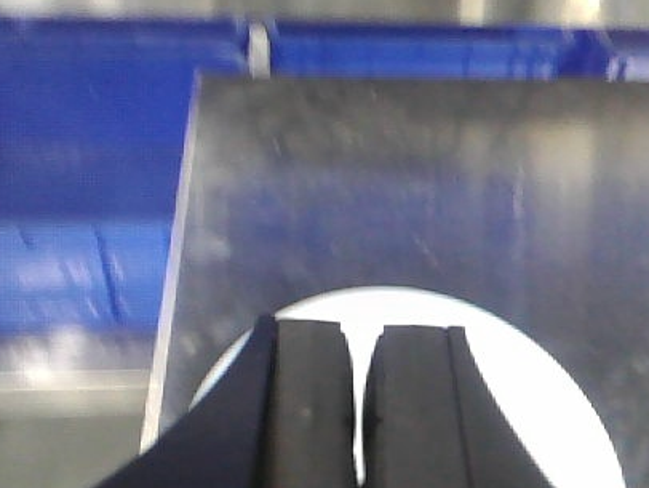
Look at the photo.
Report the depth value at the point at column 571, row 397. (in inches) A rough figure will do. 14 in
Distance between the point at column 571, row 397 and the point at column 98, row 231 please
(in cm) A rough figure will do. 57 cm
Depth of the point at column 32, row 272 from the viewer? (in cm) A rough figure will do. 85 cm
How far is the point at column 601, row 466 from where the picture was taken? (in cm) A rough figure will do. 34 cm
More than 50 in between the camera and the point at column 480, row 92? no
